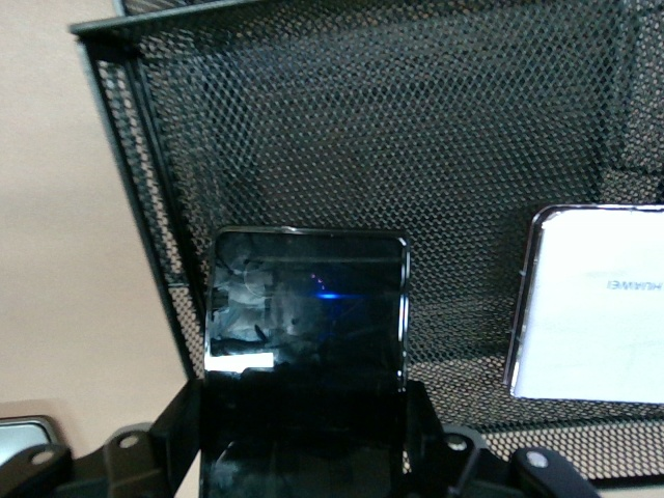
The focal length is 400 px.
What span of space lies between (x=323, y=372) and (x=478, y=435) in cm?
5.8

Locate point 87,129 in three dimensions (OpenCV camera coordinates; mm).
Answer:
(-169, -83, 272)

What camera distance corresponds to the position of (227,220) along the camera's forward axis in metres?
0.290

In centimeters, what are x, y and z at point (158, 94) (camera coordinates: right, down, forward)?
(-6.5, -5.7, 14.7)

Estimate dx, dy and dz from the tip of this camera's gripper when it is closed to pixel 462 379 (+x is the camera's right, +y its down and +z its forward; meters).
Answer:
(0.086, 0.016, 0.072)

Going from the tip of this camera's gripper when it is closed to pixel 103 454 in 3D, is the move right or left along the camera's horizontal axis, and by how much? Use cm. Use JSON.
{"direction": "left", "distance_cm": 5.0}

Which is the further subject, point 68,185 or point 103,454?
point 68,185

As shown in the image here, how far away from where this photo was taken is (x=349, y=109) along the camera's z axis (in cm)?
26.3

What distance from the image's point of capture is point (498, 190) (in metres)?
0.279

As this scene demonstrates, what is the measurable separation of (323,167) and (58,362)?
0.285 meters

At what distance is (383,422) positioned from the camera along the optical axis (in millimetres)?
146

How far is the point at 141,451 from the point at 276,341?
5.7cm

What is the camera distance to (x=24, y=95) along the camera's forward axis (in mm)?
265

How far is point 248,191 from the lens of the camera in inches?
11.04

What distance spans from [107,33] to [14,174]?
236 millimetres

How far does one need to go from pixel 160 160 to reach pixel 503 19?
22.1 cm

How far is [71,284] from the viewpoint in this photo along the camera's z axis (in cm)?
31.5

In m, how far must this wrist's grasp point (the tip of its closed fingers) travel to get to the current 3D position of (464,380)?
0.113

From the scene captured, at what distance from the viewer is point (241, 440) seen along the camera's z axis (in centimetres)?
14.9

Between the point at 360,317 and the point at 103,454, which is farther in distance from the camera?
the point at 360,317

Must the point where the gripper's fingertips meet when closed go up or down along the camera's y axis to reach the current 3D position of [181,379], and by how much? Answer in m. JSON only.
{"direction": "down", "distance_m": 0.052}

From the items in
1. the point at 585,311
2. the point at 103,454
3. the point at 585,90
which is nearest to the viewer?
the point at 103,454

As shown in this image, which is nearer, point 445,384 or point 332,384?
point 332,384

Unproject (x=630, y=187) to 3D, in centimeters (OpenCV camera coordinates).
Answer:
(20.2, -4.3, 27.1)

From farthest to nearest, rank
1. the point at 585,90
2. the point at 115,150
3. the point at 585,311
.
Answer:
the point at 585,90, the point at 585,311, the point at 115,150

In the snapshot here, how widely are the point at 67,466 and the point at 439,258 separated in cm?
24.9

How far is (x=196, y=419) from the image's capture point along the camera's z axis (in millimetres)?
140
